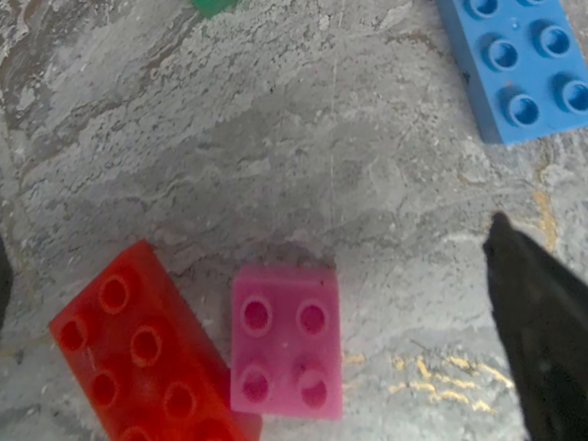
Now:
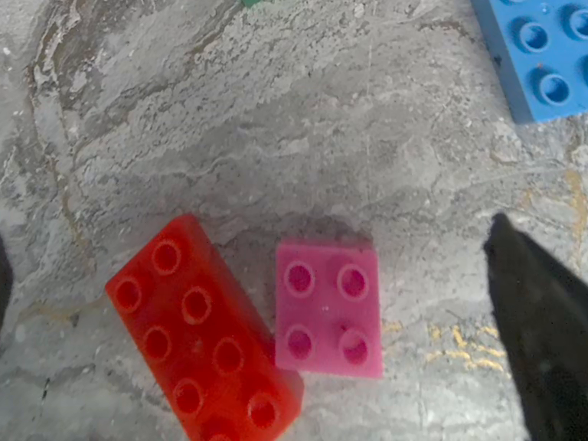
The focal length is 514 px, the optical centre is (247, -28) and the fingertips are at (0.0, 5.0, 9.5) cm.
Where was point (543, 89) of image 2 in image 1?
[512, 110]
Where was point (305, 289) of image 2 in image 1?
[262, 326]
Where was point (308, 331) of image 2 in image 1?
[264, 372]
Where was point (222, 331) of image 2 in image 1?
[173, 375]
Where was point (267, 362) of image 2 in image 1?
[221, 405]
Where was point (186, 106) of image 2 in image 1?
[141, 125]
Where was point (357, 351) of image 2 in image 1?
[316, 393]
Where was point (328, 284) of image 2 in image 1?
[287, 321]
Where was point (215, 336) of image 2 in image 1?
[165, 380]
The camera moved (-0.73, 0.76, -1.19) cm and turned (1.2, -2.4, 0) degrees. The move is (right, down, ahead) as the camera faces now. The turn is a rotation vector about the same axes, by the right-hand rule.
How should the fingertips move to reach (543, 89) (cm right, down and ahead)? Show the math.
Same point in image 1: (512, 110)
Lens distortion: small
With the camera's turn undone = (512, 110) rotated by (-1.2, 2.4, 0) degrees = (542, 125)
Shift in y = 125 - 89 = 36 px
Pixels from centre = 125 - (-28) = 153 px
Depth = (focal length × move down - pixels from centre × move ahead) / shift = (514 × 0.76 - 153 × (-1.19)) / 36 = (390.64 - (-182.07)) / 36 = 572.71 / 36 = 15.9 cm
Right of the camera ≈ 9.2 cm
Down from the camera ≈ 3.4 cm
From the fingertips = (right, down, depth) - fingertips = (9.2, 3.4, 15.9) - (0.0, 5.0, 9.5) = (9.2, -1.6, 6.4) cm
Would the fingertips close on that exact spot? no
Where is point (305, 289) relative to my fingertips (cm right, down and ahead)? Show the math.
Same point in image 1: (262, 326)
Lens distortion: small
With the camera's turn undone = (262, 326) rotated by (-1.2, 2.4, 0) degrees = (284, 343)
Shift in y = 343 - 289 = 54 px
Pixels from centre = 343 - (-28) = 371 px
Depth = (focal length × move down - pixels from centre × move ahead) / shift = (514 × 0.76 - 371 × (-1.19)) / 54 = (390.64 - (-441.49)) / 54 = 832.13 / 54 = 15.4 cm
Right of the camera ≈ 1.8 cm
Down from the camera ≈ 8.9 cm
From the fingertips = (right, down, depth) - fingertips = (1.8, 8.9, 15.4) - (0.0, 5.0, 9.5) = (1.8, 3.9, 5.9) cm
Would the fingertips close on that exact spot? no
